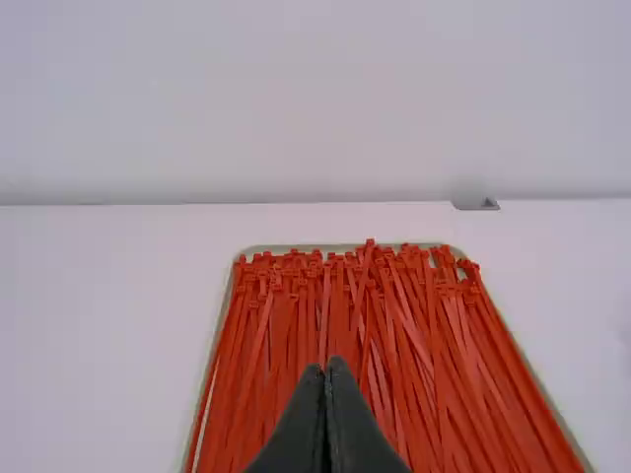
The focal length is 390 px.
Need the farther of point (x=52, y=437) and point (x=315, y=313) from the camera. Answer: point (x=315, y=313)
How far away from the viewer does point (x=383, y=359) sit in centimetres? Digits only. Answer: 31.1
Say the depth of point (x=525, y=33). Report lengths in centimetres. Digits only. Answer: 48.4
